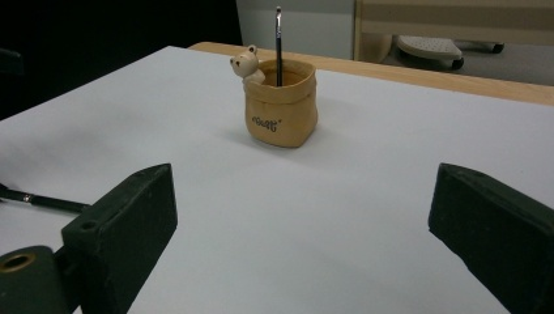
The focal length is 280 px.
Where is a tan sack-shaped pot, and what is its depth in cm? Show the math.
Location: (281, 110)
Edges: (246, 105), (316, 102)
Span in the image = sqrt((316 - 246)^2 + (105 - 102)^2) = 70 px
Physical span ≈ 7.4 cm
Depth = focal length * physical span / span in the image = 280 * 7.4 / 70 = 29.6 cm
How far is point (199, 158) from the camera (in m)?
0.33
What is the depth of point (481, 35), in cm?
118.0
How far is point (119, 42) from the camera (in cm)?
116.1
